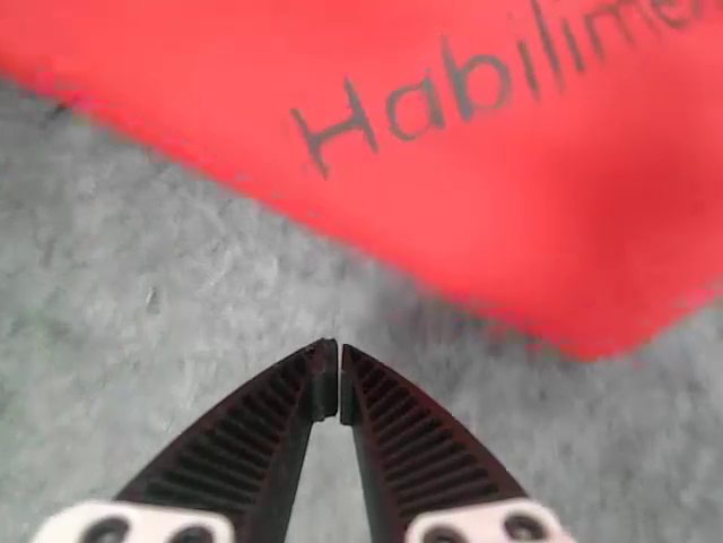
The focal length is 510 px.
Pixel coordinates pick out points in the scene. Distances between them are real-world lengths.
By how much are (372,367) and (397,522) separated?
4.9cm

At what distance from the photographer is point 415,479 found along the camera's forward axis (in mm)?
85

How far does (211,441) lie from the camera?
9.2 centimetres

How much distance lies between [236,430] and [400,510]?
3.4cm

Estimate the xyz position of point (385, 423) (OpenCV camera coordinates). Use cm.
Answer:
(0.6, 3.1, 10.2)

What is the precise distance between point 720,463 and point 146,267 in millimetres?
216

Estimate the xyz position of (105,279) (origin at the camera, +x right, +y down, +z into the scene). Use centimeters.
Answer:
(-7.6, 0.4, 15.7)

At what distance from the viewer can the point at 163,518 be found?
0.227 ft

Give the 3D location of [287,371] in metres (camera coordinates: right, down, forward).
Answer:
(-0.016, 0.024, 0.117)

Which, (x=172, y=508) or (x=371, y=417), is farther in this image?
(x=371, y=417)

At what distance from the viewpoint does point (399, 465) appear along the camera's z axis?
8.9 cm

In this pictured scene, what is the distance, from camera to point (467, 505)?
77 mm

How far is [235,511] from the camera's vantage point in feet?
0.253

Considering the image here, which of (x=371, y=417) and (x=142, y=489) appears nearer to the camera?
(x=142, y=489)

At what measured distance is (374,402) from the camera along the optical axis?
0.366ft

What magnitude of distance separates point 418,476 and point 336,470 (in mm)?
89

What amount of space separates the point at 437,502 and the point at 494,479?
1.1cm

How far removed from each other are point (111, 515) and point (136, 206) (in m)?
0.106

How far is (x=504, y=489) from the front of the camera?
0.082 m

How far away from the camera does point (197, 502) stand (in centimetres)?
7.8
